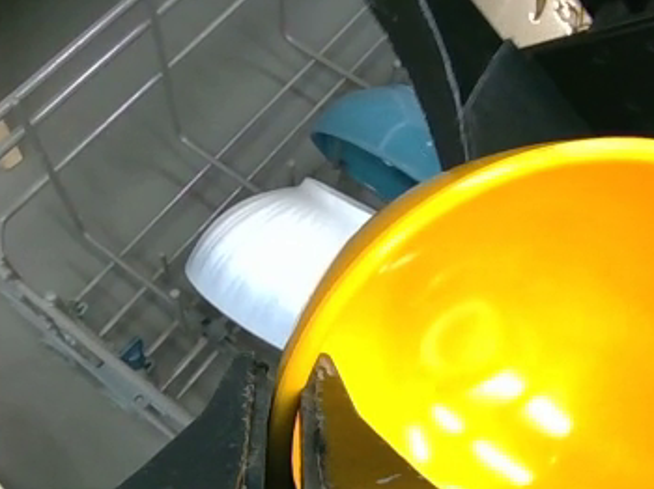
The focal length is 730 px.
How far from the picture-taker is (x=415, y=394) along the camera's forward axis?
0.17m

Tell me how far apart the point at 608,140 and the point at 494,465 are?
85 mm

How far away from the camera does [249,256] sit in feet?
1.04

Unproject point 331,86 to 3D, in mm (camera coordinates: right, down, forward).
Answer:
(2, -113, 533)

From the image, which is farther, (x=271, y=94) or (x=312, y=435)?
(x=271, y=94)

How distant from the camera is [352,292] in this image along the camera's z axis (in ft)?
0.38

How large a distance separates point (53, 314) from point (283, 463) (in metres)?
0.21

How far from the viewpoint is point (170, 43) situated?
53.9 centimetres

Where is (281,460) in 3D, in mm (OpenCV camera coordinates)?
(-6, 27, 90)

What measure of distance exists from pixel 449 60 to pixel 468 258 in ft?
0.18

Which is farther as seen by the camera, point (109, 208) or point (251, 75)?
point (251, 75)

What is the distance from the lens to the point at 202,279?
324 mm

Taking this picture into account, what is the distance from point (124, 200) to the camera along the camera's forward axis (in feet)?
1.57

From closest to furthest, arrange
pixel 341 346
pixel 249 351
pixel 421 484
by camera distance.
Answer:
pixel 421 484 → pixel 341 346 → pixel 249 351

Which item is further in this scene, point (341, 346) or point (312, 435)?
point (341, 346)

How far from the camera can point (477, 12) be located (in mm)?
191

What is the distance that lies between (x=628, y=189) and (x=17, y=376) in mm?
380

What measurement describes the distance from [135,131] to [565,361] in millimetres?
397

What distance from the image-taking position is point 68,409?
0.41 metres

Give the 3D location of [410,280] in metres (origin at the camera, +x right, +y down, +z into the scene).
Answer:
(0.017, 0.008, 0.158)

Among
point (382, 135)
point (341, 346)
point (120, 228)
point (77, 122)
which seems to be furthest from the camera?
point (77, 122)

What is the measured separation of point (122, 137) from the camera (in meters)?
0.50

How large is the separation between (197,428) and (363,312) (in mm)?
61
